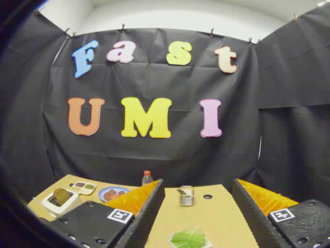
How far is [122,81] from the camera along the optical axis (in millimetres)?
986

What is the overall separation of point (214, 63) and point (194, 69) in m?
0.171

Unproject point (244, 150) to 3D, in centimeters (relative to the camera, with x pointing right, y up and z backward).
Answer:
(58.1, -24.1, -93.1)

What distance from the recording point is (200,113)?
984 mm

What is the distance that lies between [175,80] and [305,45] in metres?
0.921

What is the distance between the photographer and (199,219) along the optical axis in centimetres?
51.8

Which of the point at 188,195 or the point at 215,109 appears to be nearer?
the point at 188,195

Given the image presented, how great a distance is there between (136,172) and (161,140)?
33.7cm

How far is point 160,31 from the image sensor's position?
94.7cm

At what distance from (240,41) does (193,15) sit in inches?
20.63

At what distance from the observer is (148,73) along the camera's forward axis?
3.222ft

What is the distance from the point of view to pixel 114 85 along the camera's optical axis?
988 mm

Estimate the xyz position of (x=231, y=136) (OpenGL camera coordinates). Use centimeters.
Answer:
(48.1, -11.1, -95.8)

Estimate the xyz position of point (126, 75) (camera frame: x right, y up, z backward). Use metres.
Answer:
(-0.304, 0.400, -0.982)

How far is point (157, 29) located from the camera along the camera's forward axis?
943 mm

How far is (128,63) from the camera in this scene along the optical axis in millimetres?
979

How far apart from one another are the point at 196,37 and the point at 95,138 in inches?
46.83

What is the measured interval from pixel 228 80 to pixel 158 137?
699mm

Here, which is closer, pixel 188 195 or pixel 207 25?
pixel 188 195

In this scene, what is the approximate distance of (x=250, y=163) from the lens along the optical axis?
3.012ft
